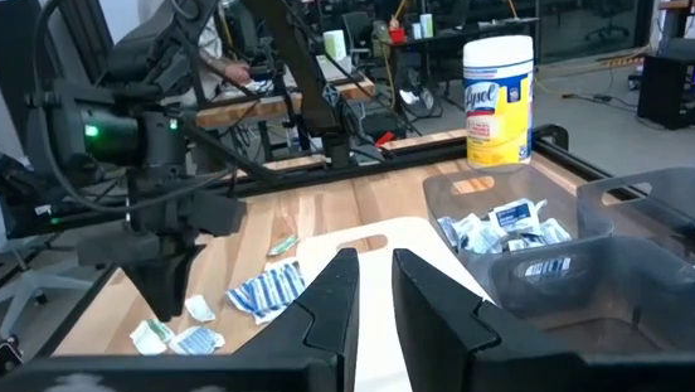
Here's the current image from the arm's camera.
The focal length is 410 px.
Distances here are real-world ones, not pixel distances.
The distance of the spot at x=44, y=272 from the spot at x=432, y=180 is about 2.62 m.
Of the spot at x=443, y=87 and the spot at x=11, y=270, the camera is farther from the spot at x=443, y=87.
In this image, the depth of the spot at x=577, y=4 is roughly 4.80 m.
